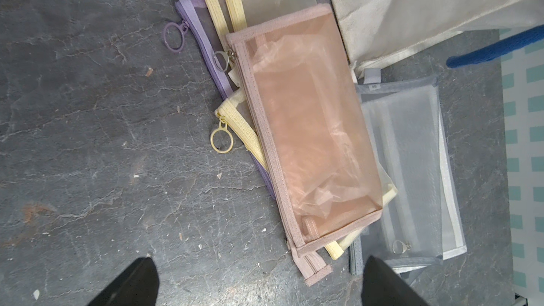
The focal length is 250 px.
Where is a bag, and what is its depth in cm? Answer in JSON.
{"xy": [290, 56], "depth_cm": 26.2}
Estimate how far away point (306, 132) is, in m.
0.272
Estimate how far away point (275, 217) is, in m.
0.287
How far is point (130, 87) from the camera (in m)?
0.226
